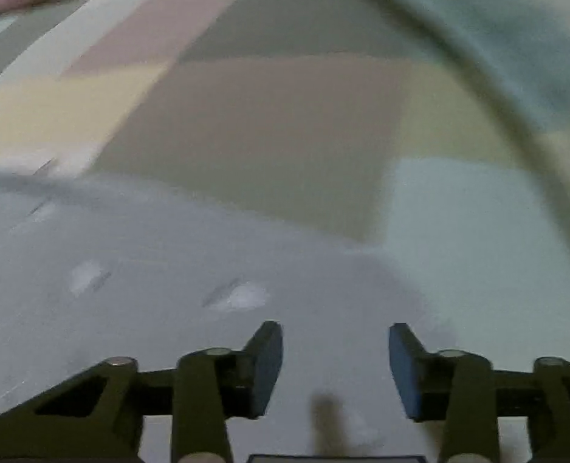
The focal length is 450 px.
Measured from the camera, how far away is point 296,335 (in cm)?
21.4

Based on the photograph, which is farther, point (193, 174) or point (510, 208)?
point (193, 174)

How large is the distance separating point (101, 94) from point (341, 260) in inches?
12.44

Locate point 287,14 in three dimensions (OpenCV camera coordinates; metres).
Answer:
(-0.002, -0.231, 0.449)

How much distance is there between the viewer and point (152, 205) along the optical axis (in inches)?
11.54

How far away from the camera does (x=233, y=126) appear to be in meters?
0.332

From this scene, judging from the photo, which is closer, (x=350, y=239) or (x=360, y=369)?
(x=360, y=369)

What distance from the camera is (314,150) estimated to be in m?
0.298

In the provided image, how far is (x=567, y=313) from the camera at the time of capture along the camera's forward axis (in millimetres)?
192

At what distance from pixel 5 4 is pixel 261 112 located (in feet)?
2.877

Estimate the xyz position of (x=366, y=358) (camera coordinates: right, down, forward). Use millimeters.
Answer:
(37, 58, 200)

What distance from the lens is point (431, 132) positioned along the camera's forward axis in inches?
11.41

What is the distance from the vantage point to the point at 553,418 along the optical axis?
0.062 meters

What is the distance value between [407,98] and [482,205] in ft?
0.372

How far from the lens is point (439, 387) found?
3.43 inches

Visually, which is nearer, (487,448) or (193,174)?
(487,448)

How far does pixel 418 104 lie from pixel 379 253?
136mm
